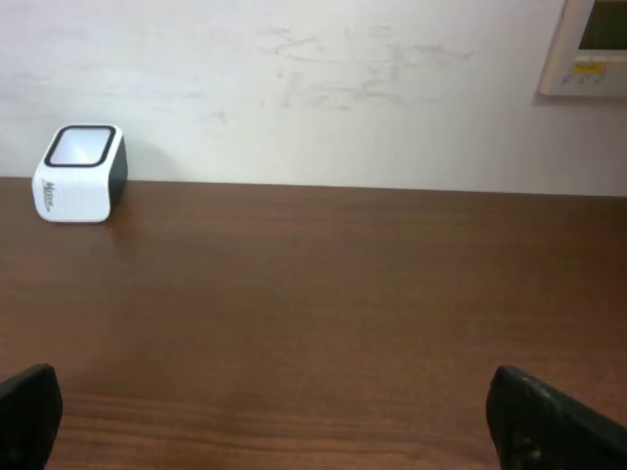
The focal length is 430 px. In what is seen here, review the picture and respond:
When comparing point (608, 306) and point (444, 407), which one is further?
point (608, 306)

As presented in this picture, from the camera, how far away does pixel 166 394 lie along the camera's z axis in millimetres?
291

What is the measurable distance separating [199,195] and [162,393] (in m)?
0.344

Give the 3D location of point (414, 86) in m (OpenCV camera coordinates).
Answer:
(0.132, -0.196, 0.573)

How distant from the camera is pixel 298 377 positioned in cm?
31.6

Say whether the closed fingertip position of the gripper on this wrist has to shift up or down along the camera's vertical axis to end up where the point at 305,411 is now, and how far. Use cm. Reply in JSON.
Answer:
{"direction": "down", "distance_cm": 8.6}

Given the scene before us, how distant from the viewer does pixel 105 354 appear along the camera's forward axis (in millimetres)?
316

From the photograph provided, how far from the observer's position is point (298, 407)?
0.293 meters

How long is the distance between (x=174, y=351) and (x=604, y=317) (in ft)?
1.259

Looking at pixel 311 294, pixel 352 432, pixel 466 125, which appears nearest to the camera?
pixel 352 432

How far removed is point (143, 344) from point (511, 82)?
54.6 centimetres

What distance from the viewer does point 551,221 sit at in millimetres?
588

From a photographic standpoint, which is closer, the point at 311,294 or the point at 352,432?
the point at 352,432

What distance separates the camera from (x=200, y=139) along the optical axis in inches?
23.29

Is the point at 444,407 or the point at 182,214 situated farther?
the point at 182,214

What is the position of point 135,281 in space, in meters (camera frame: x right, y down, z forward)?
(-0.176, 0.046, 0.401)

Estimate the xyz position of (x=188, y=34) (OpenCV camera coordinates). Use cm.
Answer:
(-15.9, -25.6, 52.4)

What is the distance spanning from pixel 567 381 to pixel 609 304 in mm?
137

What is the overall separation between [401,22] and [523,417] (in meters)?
0.541

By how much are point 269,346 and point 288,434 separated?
0.262 feet

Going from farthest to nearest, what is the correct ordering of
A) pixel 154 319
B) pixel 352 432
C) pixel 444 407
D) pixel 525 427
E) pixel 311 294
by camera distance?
pixel 311 294 → pixel 154 319 → pixel 444 407 → pixel 352 432 → pixel 525 427

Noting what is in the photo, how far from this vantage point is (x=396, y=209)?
584 mm

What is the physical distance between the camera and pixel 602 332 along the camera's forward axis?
1.300 ft

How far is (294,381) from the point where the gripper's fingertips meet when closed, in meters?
0.230

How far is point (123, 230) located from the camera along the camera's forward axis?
48.3 centimetres

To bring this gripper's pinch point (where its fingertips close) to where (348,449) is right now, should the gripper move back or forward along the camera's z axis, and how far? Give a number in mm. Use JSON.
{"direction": "forward", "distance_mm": 176}

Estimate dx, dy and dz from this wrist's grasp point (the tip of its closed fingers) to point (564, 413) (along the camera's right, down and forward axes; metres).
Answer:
(0.052, -0.005, -0.019)
